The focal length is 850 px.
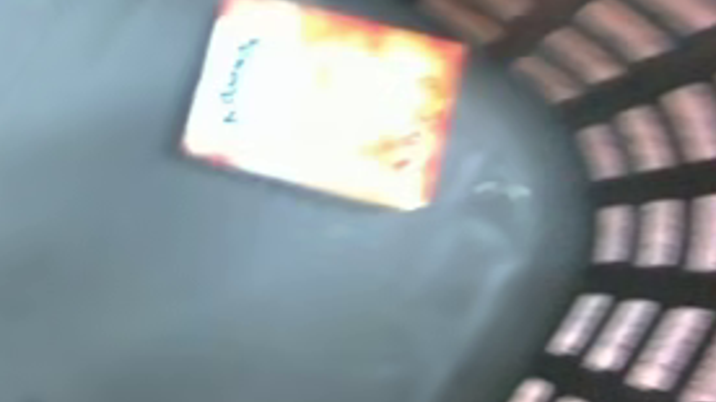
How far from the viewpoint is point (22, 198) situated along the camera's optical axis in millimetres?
290

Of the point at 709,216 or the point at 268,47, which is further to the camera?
the point at 268,47

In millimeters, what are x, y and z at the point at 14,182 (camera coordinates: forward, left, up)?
(290, 124, 6)

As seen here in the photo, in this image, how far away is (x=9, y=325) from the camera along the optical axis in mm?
286

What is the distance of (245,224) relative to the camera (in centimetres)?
29.7

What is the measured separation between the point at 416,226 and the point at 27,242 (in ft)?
0.452

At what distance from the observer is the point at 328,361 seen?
294mm

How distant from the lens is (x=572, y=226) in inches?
11.86

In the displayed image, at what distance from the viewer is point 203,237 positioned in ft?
0.968

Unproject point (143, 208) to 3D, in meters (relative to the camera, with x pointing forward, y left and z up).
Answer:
(0.294, 0.077, -0.003)

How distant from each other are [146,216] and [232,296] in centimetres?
4.2

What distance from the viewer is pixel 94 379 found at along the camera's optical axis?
0.944 ft

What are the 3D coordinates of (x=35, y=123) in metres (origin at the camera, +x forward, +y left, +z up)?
(0.292, 0.117, 0.028)

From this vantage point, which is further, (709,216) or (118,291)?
(118,291)

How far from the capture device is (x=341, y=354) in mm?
295

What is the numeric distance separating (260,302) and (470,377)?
0.244 ft

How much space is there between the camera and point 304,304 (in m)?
0.296

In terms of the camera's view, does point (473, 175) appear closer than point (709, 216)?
No

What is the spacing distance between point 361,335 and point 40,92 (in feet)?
0.473

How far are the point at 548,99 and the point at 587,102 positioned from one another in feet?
0.054

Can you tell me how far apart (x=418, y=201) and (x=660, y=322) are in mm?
90
